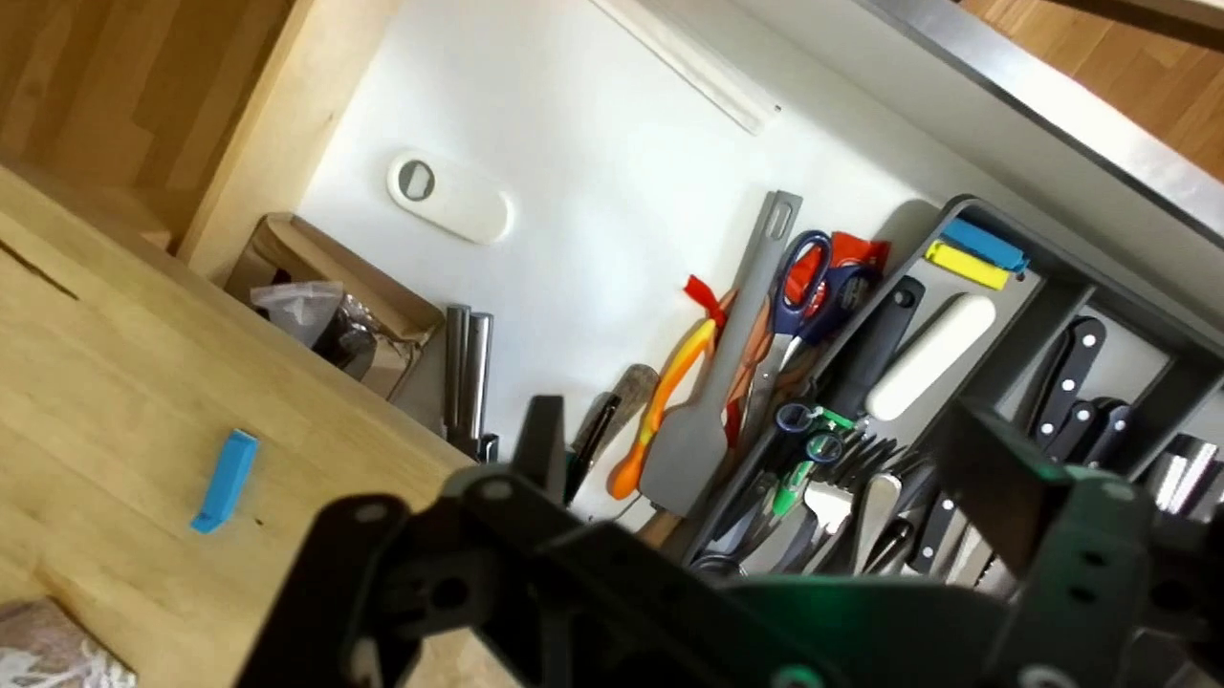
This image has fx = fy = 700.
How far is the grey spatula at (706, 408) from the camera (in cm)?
53.8
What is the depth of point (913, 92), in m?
0.425
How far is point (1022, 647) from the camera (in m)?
0.073
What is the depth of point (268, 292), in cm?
49.1
